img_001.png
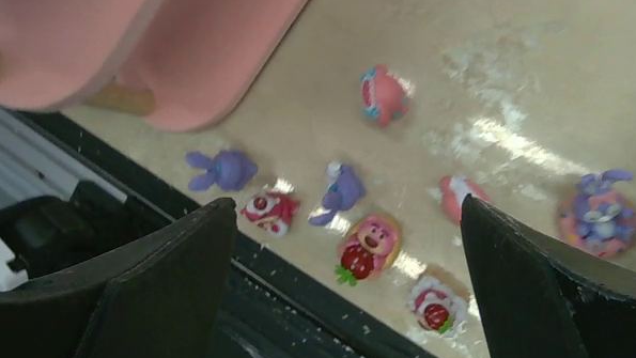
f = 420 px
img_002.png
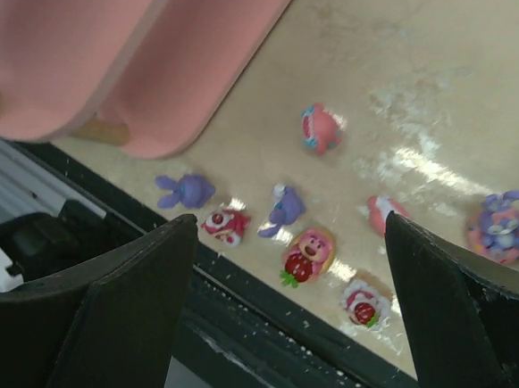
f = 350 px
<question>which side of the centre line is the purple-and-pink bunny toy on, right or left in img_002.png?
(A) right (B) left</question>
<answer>A</answer>
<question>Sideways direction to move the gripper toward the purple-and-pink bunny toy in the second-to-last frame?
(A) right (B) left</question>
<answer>A</answer>
